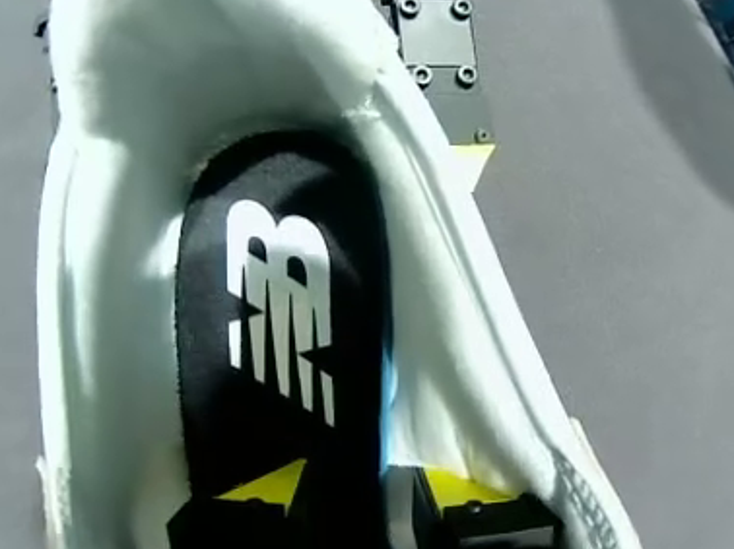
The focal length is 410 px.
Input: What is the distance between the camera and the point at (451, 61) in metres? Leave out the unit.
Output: 0.093
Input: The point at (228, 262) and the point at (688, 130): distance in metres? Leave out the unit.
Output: 0.249
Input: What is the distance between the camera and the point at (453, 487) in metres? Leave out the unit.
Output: 0.085
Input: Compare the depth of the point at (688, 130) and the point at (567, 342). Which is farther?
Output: point at (688, 130)
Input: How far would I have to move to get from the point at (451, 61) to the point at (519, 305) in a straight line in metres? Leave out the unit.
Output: 0.096
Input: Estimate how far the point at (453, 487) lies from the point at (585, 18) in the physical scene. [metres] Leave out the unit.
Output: 0.244
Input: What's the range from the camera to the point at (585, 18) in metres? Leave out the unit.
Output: 0.178
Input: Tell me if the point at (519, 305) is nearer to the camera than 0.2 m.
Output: yes
